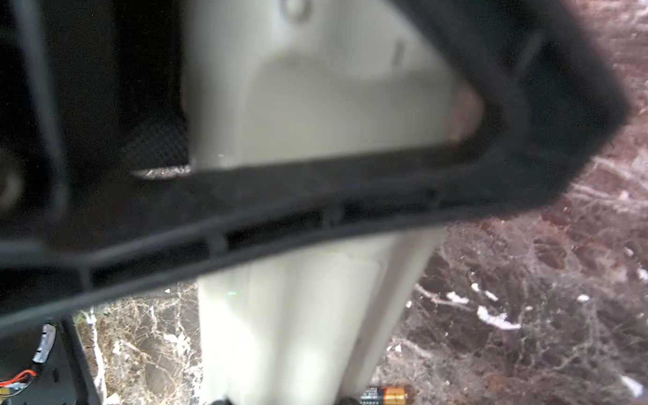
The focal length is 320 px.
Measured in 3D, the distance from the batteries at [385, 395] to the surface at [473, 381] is 4.9 centimeters.
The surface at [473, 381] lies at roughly 18.0 centimeters from the camera.
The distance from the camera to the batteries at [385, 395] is 18.1 centimeters.
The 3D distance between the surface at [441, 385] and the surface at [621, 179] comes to 15.6 centimeters.
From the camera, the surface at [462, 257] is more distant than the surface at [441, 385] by 3.3 centimeters.
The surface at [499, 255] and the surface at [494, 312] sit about 3.4 centimeters from each other.
